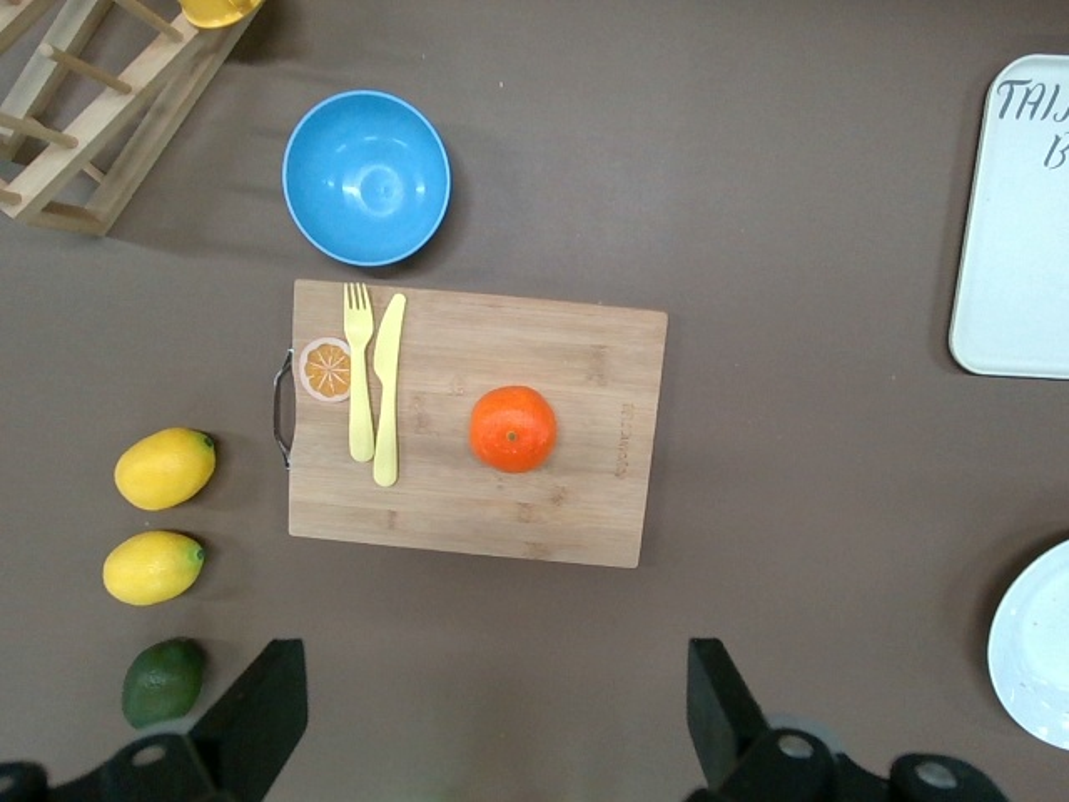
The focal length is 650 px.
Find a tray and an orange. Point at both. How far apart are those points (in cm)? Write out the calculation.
Tray: at (592, 358), depth: about 57.2 cm
Orange: at (513, 421), depth: about 52.3 cm
Gap in the image plane: about 8.7 cm
Depth gap = 57.2 - 52.3 = 4.9 cm
Total distance = sqrt(gap in the image plane^2 + depth gap^2) = sqrt(8.7^2 + 4.9^2) = 10.0 cm
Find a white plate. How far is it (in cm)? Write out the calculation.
Location: (1011, 304)
Opposite edges: (1008, 65), (1008, 375)
Size in the image = 375 - 65 = 310 px
Actual size: about 26.0 cm
Depth = focal length * actual size / size in the image = 650 * 26.0 / 310 = 54.5 cm
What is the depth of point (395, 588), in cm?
62.2
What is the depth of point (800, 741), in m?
0.104
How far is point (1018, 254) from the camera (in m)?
0.558
